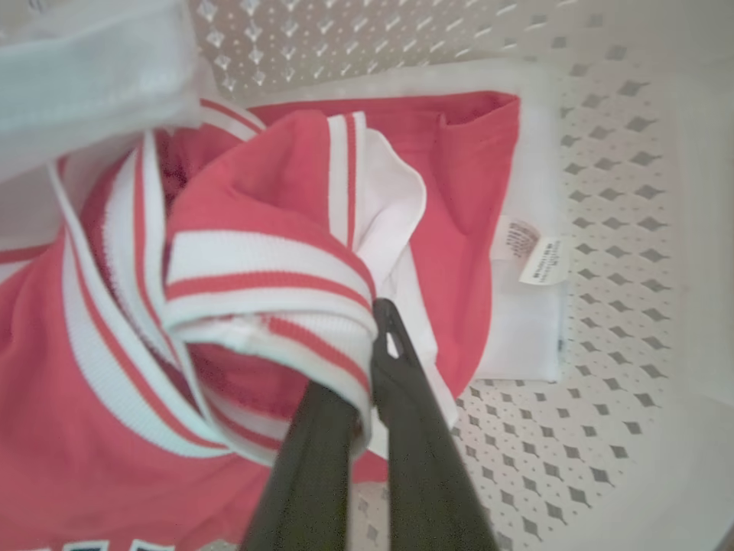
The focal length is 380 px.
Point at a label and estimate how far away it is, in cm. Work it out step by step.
Position in the image: (547, 266)
Endpoints: (543, 284), (546, 237)
Span in the image = √((546 − 543)² + (284 − 237)²) = 47 px
Real span ≈ 2.5 cm
Depth = focal length × real span ÷ span in the image = 380 × 2.5 ÷ 47 = 20.2 cm
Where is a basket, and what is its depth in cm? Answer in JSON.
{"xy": [645, 456], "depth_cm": 15.6}
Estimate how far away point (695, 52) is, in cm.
10.6
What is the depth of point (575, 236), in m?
0.175
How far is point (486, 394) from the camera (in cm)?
22.6
